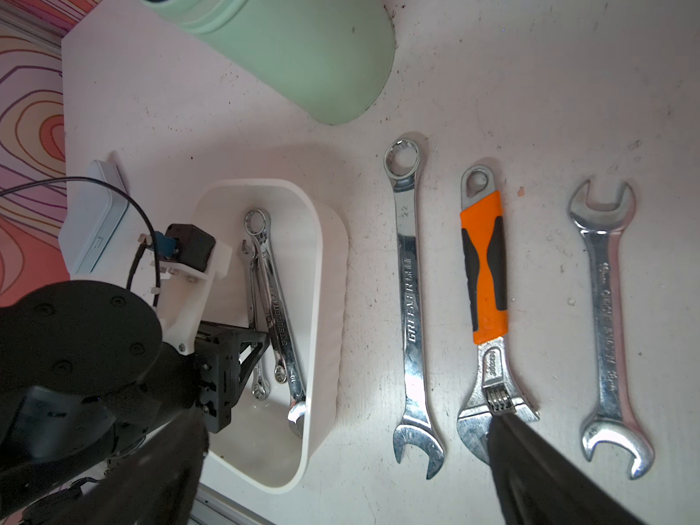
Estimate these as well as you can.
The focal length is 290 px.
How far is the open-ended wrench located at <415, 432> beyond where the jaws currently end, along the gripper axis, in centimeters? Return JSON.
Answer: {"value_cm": 10.0}
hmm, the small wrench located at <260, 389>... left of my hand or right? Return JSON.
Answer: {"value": "left"}
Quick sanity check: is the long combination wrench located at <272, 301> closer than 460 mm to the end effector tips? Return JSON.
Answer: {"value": true}
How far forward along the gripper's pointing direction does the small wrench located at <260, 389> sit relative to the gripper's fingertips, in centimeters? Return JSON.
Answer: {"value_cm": 17.9}
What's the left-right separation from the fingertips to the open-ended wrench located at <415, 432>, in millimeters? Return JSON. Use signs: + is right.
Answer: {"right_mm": 49}
